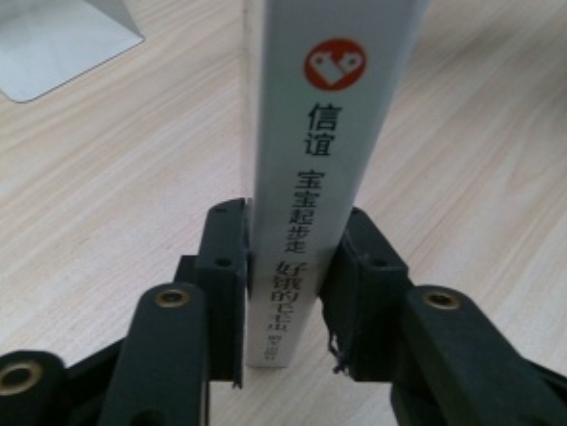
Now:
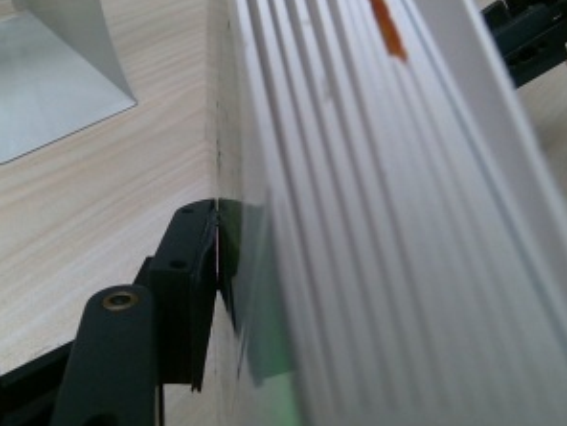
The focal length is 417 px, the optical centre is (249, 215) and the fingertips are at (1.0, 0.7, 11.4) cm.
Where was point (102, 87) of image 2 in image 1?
[110, 28]
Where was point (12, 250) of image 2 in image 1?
[49, 168]
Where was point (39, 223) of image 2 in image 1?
[69, 145]
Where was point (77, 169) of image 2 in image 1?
[96, 100]
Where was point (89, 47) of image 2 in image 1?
out of view
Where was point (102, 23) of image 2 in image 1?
out of view
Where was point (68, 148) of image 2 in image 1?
[86, 83]
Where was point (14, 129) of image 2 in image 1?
[36, 71]
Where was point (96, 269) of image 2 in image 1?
[122, 177]
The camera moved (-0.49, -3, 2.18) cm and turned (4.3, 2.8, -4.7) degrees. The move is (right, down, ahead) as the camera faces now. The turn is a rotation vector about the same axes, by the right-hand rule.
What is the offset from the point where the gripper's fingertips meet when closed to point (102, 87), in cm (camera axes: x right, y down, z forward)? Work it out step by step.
Match in image 1: (110, 28)
Lens distortion: small
Corrected for the turn = (110, 28) rotated by (-4.3, -2.8, 4.7) degrees = (106, 50)
Shift in y = 50 - 87 = -37 px
Pixels from centre = 50 - 215 = -165 px
Depth = (focal length × move down - pixels from centre × move ahead) / shift = (417 × (-3) - (-165) × 2.18) / (-37) = (-1251 - (-359.7)) / (-37) = -891.3 / (-37) = 24.1 cm
Right of the camera = (x - centre x) × depth / focal length = (102 - 249) × 24.1 / 417 = -8.5 cm
Down from the camera = (y - centre y) × depth / focal length = (87 - 215) × 24.1 / 417 = -7.4 cm
From the fingertips = (right, down, depth) - fingertips = (-8.5, -7.4, 24.1) - (1.0, 0.7, 11.4) = (-9.5, -8.1, 12.7) cm
Between the fingers? no
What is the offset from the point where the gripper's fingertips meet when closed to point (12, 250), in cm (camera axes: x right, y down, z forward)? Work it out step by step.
Match in image 1: (49, 168)
Lens distortion: small
Corrected for the turn = (49, 168) rotated by (-4.3, -2.8, 4.7) degrees = (28, 181)
Shift in y = 181 - 250 = -69 px
Pixels from centre = 181 - 215 = -34 px
Depth = (focal length × move down - pixels from centre × move ahead) / shift = (417 × (-3) - (-34) × 2.18) / (-69) = (-1251 - (-74.12)) / (-69) = -1176.88 / (-69) = 17.1 cm
Right of the camera = (x - centre x) × depth / focal length = (12 - 249) × 17.1 / 417 = -9.7 cm
Down from the camera = (y - centre y) × depth / focal length = (250 - 215) × 17.1 / 417 = 1.4 cm
From the fingertips = (right, down, depth) - fingertips = (-9.7, 1.4, 17.1) - (1.0, 0.7, 11.4) = (-10.7, 0.7, 5.7) cm
Between the fingers? no
